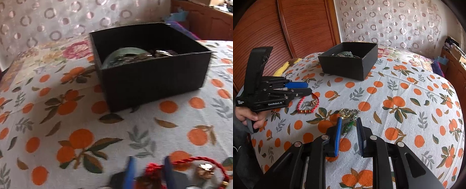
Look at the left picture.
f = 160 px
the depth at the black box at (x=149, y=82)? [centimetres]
That's 15 cm.

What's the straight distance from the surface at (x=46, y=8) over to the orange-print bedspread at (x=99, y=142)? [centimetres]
Somewhere around 201 cm.

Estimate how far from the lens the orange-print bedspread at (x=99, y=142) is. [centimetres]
Somewhere near 14 cm.

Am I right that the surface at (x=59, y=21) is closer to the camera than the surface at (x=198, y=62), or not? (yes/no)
no

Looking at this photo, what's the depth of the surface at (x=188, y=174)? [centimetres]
I'd say 10 cm.

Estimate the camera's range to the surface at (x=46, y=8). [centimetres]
Its depth is about 156 cm.

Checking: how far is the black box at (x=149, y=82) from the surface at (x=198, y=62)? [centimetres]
It comes to 6 cm.

